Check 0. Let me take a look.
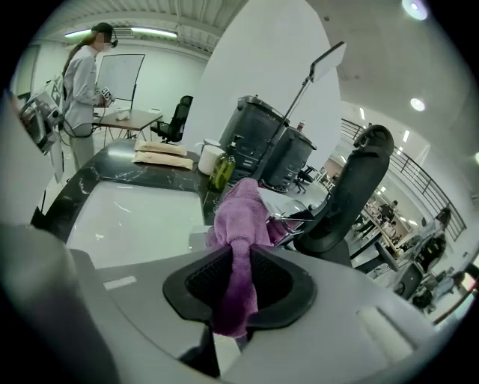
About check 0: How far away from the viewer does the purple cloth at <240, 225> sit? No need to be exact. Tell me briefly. Approximately 0.11 meters.
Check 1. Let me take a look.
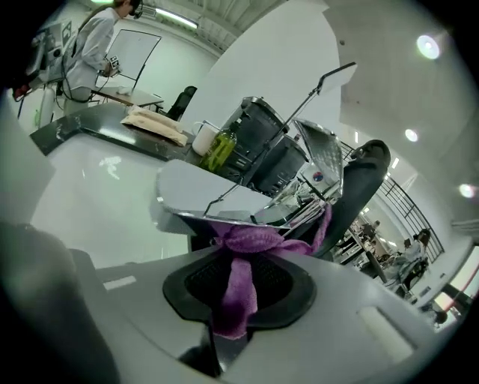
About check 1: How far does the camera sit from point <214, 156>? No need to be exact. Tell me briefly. Maybe 0.29 meters.
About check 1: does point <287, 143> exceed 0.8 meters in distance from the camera Yes
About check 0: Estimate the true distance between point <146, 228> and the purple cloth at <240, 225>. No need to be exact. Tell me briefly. Straight line: 0.22 meters.
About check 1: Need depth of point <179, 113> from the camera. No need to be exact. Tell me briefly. Roughly 1.57 meters.
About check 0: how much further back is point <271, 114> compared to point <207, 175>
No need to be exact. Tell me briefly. 0.55 meters farther.
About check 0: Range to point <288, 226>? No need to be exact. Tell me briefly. 0.13 meters, roughly.
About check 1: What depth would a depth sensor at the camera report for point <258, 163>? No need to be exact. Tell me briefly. Approximately 1.33 meters.
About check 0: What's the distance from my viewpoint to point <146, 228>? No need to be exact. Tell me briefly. 0.19 meters, roughly.
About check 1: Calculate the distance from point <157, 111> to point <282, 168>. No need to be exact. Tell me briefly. They're about 2.21 meters apart.
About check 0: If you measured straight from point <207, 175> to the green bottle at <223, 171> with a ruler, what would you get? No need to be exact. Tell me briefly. It's about 0.11 meters.
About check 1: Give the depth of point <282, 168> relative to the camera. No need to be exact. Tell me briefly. Roughly 1.65 meters from the viewpoint.
